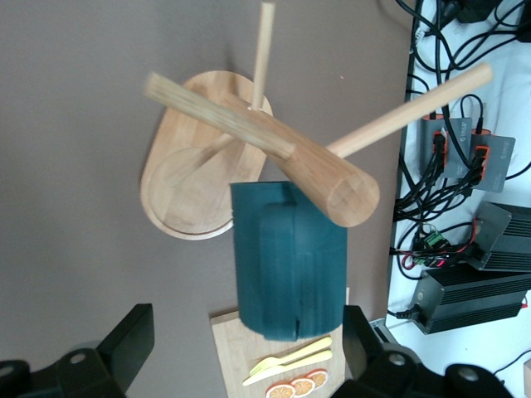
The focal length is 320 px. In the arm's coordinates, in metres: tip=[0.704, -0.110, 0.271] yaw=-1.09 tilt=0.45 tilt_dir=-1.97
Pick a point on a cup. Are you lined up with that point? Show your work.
Cup: pixel (286, 265)
Spot straight below the gripper: (194, 168)
Gap right in the image ≈ 0.026 m
Gap up in the image ≈ 0.021 m (measured parallel to the ground, though from here the point appears below the landing spot)
Image right, in the arm's axes = (cos(yaw), sin(yaw)) = (cos(-1.09), sin(-1.09)) = (0.462, -0.887)
Image up, in the arm's axes = (-sin(yaw), cos(yaw)) = (0.887, 0.462)
Move = gap right * image right + gap up * image up = 0.026 * (0.462, -0.887) + 0.021 * (0.887, 0.462) = (0.031, -0.013) m
New position = tip + move = (0.704, -0.110) + (0.031, -0.013) = (0.735, -0.123) m
Distance to move = sqrt(0.031^2 + (-0.013)^2) = 0.034 m
Lined up (within 0.02 m)? 0.034 >= 0.02, so no
